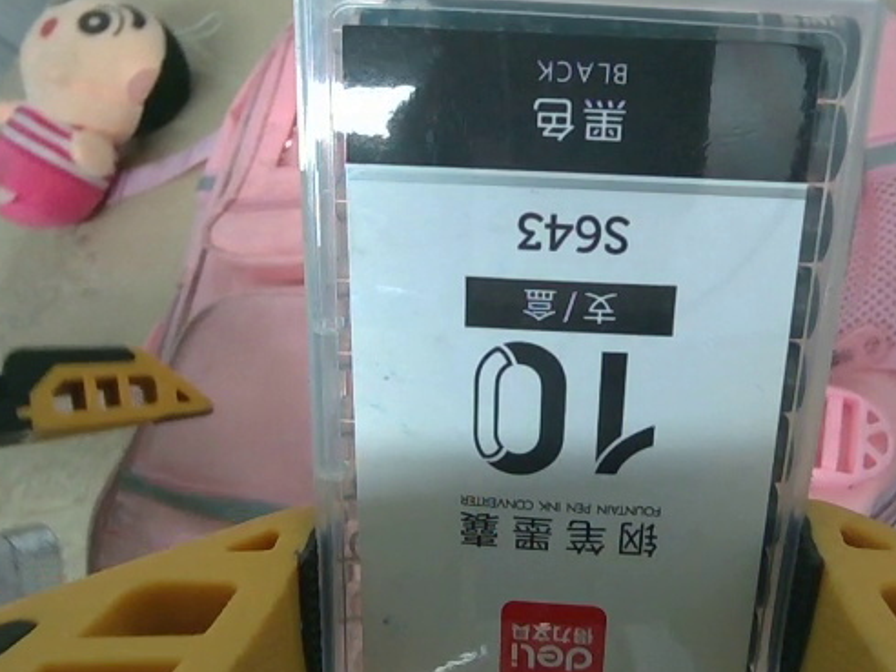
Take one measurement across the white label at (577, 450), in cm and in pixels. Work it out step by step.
True span ≈ 4.6 cm
Edge pixels: (357, 440), (770, 459)
Span in the image = √((770 − 357)² + (459 − 440)²) = 413 px
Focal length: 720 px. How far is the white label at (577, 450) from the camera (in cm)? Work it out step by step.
Depth = focal length × true span / span in the image = 720 × 4.6 / 413 = 8.0 cm
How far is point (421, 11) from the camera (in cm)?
7.1
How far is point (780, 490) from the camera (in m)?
0.08
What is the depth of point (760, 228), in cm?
7.4
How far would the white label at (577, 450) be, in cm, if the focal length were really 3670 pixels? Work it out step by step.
Depth = focal length × true span / span in the image = 3670 × 4.6 / 413 = 40.9 cm
